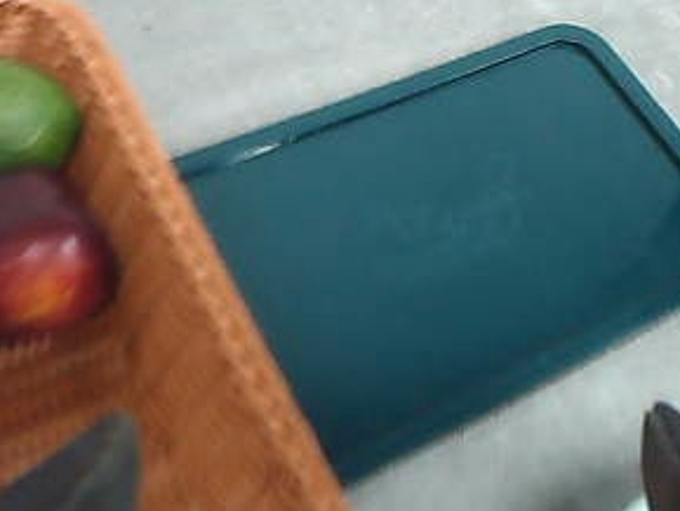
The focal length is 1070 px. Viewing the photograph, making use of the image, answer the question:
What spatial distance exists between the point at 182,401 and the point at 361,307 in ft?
0.310

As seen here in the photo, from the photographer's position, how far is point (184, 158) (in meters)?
0.473

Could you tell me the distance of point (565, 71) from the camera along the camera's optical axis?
0.541m

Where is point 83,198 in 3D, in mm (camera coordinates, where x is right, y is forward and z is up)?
(-101, 427, 23)

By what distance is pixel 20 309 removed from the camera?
1.239 feet

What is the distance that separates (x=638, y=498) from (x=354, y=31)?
261 mm

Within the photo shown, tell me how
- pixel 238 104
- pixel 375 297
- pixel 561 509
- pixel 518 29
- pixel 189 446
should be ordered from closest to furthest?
pixel 189 446 → pixel 561 509 → pixel 375 297 → pixel 238 104 → pixel 518 29

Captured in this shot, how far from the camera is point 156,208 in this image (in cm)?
39.2

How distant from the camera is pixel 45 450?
1.308ft

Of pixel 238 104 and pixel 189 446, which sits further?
pixel 238 104

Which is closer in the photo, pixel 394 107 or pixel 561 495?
pixel 561 495

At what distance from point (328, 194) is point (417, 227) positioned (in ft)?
0.141

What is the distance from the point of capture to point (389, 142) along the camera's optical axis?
50.0 centimetres

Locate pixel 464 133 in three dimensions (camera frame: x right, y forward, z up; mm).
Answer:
(60, 511, 59)

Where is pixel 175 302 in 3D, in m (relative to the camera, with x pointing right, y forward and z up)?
(-0.059, 0.390, -0.017)

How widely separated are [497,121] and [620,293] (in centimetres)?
10.4

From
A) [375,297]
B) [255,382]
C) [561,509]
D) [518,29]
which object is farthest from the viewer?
[518,29]

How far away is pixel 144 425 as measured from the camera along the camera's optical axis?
40.9 cm

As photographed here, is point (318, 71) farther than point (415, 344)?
Yes

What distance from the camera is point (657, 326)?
47.7 centimetres

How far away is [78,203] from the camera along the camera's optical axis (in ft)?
1.283

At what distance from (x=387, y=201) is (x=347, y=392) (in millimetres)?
96

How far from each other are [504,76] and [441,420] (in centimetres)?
19.1
